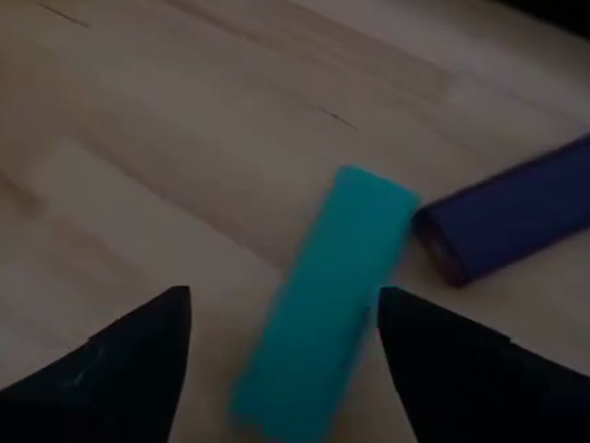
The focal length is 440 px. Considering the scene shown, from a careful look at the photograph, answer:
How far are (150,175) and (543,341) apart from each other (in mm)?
130

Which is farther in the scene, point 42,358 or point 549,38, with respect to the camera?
point 549,38

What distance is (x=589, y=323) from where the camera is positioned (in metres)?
0.133

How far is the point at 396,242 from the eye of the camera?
12.8 centimetres

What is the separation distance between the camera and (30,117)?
14.8cm

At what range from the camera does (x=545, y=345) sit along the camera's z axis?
13.0 cm

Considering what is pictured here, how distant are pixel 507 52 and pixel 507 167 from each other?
1.86 inches

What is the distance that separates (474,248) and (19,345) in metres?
0.136

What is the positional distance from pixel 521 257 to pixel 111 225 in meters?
0.125

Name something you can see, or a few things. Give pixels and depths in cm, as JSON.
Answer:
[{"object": "purple block", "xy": [543, 198], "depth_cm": 13.2}, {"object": "cyan block", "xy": [323, 307], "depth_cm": 11.9}]

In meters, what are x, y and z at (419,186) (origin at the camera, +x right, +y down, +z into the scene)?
(0.040, -0.011, 0.145)

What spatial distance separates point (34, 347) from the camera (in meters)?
0.121

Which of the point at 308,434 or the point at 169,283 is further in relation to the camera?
the point at 169,283

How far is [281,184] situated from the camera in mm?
144

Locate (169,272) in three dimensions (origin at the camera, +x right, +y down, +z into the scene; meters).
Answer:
(-0.039, 0.016, 0.131)

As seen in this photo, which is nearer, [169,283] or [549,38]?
[169,283]

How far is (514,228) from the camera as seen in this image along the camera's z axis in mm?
129

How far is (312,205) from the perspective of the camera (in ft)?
0.464
